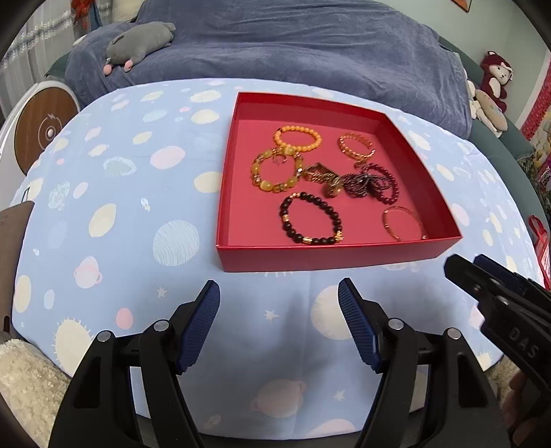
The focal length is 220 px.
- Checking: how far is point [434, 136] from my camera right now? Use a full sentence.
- In this image, the depth of point [434, 136] is roughly 398 mm.
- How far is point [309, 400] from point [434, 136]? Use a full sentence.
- Taking depth into account, point [309, 400] and point [434, 136] are 579 mm apart.
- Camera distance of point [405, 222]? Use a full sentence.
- Point [405, 222] lies at roughly 228 mm from the camera.
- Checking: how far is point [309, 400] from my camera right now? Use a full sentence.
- The distance from the camera to point [309, 400] is 123 mm.
